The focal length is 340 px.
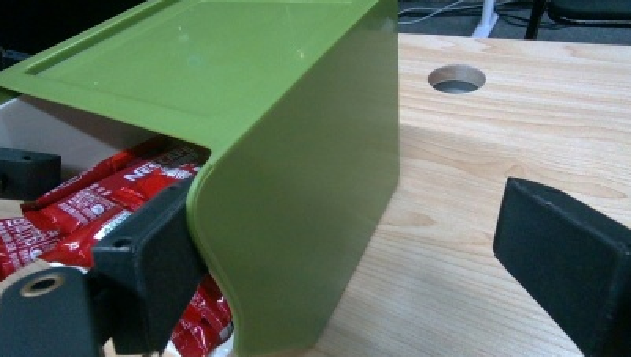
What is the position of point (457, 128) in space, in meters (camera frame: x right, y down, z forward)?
(0.110, -0.039, 0.264)

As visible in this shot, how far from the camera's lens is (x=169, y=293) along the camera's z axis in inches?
2.64

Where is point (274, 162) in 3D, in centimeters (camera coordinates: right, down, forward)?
(-1.2, -0.5, 10.0)

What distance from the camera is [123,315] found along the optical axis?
0.200 ft

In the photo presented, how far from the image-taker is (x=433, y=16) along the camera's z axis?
1.868 m

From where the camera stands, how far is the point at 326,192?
0.448 feet

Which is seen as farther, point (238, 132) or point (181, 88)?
point (181, 88)

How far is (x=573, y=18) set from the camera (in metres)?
0.754

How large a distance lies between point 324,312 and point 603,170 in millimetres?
195

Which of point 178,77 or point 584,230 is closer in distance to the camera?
point 584,230

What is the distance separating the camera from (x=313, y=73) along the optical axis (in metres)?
0.107

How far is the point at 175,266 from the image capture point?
0.224ft

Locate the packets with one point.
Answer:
[106, 216]

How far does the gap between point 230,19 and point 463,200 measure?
169 millimetres

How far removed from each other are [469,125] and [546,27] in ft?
5.789

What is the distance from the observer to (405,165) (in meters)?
0.246

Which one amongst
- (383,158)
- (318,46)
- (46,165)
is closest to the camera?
(318,46)
